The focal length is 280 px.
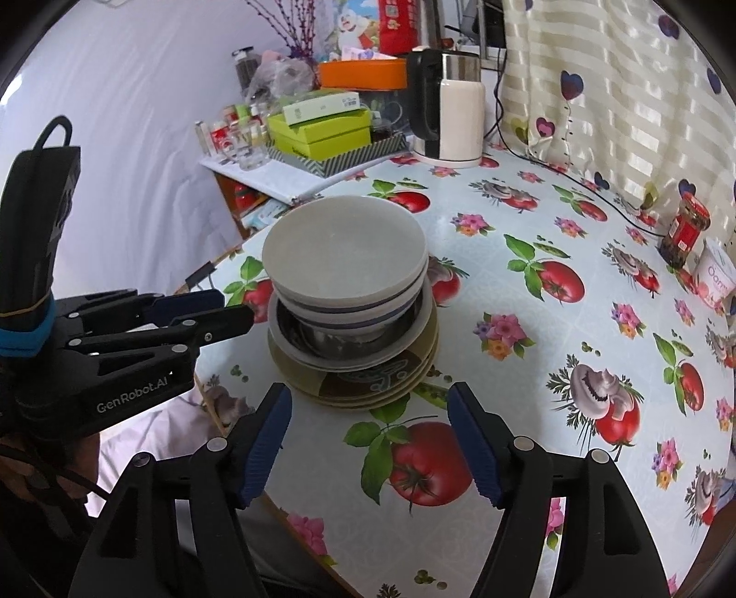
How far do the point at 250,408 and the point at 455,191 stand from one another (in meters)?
0.415

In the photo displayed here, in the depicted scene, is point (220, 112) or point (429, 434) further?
point (220, 112)

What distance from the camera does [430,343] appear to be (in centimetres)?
21.3

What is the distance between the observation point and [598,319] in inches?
9.32

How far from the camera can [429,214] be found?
37.2 centimetres

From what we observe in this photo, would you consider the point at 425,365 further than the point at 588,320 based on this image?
No

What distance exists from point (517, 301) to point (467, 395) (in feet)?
0.673

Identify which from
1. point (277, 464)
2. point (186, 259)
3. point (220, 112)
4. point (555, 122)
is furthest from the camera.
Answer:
point (186, 259)

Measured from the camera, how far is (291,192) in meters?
0.469

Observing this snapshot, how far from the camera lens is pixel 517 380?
0.705ft

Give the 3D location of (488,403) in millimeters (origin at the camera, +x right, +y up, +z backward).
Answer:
(99, -73, -207)

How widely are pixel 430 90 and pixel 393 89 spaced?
6.67 inches

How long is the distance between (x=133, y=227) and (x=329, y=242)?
1061 millimetres

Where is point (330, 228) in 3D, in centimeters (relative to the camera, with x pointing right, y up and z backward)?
(-2.6, 6.0, -19.2)

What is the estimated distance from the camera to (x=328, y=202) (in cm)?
20.8

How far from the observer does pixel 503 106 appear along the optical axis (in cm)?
43.9

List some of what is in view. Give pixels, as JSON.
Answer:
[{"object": "metal bowl", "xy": [322, 340]}, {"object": "white tub", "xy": [715, 273]}, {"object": "red-lidded jar", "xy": [685, 237]}, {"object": "blue band", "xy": [359, 309]}]

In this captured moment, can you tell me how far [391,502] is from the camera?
0.171 meters
